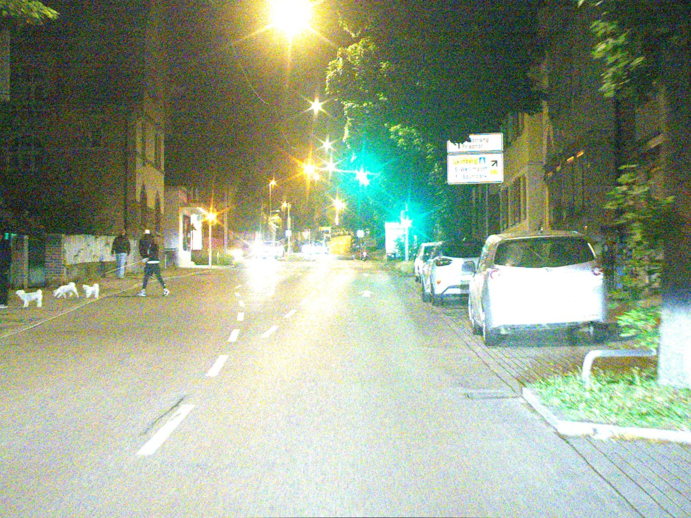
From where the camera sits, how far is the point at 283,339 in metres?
22.6

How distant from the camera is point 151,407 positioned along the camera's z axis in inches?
520

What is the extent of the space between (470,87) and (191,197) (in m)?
41.4

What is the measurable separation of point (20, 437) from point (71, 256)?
1388 inches

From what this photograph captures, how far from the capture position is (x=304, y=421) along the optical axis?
12.3m

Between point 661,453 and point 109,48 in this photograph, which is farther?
point 109,48

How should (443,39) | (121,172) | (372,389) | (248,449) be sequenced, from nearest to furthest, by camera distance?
(248,449) < (372,389) < (443,39) < (121,172)

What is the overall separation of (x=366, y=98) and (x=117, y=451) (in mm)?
29619

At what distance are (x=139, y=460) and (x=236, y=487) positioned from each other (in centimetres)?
131

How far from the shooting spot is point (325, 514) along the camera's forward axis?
817 cm

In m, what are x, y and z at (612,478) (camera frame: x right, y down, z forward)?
(1.69, 1.38, 9.35)

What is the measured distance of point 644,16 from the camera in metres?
11.8

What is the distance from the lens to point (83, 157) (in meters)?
62.6

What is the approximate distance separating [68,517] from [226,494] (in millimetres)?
1059

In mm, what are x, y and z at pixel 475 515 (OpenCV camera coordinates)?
(716, 1401, 8144)

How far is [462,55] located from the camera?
125 feet

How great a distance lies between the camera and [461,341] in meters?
21.8

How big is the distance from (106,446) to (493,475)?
3025 mm

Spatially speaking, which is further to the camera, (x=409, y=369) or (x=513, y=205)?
(x=513, y=205)

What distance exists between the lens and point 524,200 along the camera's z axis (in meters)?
55.5

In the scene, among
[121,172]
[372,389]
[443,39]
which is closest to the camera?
[372,389]

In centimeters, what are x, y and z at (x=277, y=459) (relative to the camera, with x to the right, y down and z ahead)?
(-47, 137, 1020)

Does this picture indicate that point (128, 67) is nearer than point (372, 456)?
No
